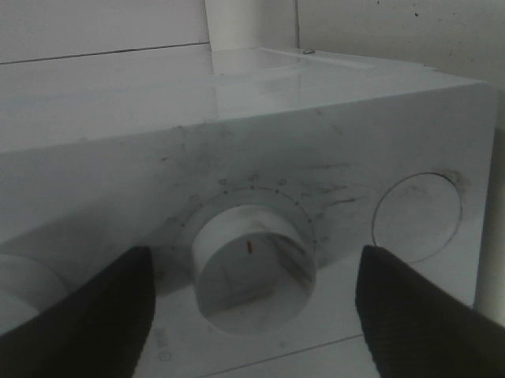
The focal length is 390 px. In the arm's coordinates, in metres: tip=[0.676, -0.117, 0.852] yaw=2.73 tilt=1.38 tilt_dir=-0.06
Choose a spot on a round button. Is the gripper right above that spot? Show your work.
Round button: at (417, 216)
Going straight down, the gripper lands at: (252, 275)
Gap right in the image: about -0.012 m (measured parallel to the ground, though from here the point appears right of the landing spot)
Gap up in the image: about 0.001 m
Image right, in the arm's axes = (cos(yaw), sin(yaw)) = (cos(2.73), sin(2.73)) = (-0.916, 0.400)
Image up, in the arm's axes = (-sin(yaw), cos(yaw)) = (-0.400, -0.916)
Move = gap right * image right + gap up * image up = -0.012 * (-0.916, 0.400) + 0.001 * (-0.400, -0.916) = (0.011, -0.006) m
Goal = tip + move = (0.676, -0.117) + (0.011, -0.006) = (0.687, -0.123) m
Distance to move = sqrt(0.011^2 + (-0.006)^2) = 0.013 m
Lined up (within 0.02 m)? 0.013 < 0.02, so yes
